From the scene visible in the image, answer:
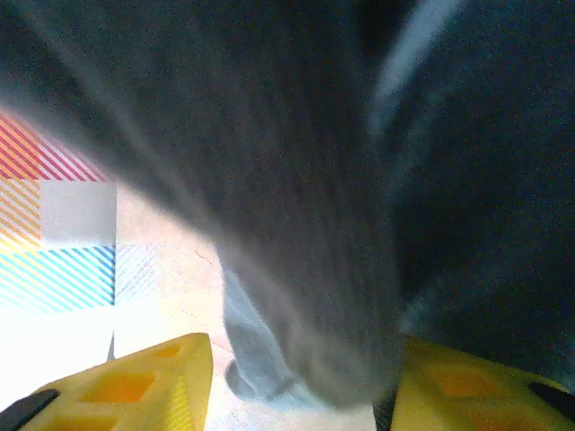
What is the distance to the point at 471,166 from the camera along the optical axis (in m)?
0.093

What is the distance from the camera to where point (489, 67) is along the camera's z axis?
88 mm

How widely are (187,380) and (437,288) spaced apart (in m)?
0.071

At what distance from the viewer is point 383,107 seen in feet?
0.372

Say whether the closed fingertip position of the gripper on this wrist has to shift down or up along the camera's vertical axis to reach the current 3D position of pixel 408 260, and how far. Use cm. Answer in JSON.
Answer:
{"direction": "up", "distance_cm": 2.1}

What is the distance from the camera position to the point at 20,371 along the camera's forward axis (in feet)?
1.445

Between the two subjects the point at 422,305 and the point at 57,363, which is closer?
the point at 422,305

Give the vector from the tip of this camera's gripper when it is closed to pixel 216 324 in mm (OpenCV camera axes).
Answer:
(-42, 31, 123)

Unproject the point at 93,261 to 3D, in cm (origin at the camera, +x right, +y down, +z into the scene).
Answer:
(-25.1, 6.0, 46.6)

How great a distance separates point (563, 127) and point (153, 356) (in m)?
0.103

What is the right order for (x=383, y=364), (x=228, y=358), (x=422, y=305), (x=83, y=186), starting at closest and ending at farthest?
(x=383, y=364)
(x=422, y=305)
(x=228, y=358)
(x=83, y=186)

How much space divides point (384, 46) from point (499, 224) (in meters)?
0.064

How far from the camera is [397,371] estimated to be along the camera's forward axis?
0.074 m

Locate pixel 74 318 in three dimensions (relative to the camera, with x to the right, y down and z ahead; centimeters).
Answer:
(-27.8, 13.5, 46.6)

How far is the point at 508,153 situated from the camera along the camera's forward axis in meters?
0.086

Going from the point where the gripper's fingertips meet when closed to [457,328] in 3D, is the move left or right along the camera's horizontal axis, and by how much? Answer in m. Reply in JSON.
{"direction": "right", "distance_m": 0.047}

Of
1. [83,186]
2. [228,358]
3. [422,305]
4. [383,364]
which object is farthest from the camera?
[83,186]

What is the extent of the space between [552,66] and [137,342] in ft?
1.278

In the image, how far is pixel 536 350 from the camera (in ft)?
0.271

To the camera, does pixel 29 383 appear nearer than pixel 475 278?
No

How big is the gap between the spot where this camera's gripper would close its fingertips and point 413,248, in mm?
48

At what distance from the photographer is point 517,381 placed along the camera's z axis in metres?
0.063

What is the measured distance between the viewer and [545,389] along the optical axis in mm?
61

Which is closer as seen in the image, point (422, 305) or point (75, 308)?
point (422, 305)

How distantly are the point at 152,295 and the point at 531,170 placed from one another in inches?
12.08

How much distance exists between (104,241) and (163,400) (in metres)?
0.462

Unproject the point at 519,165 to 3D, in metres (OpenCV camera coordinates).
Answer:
(0.057, -0.012, 0.084)
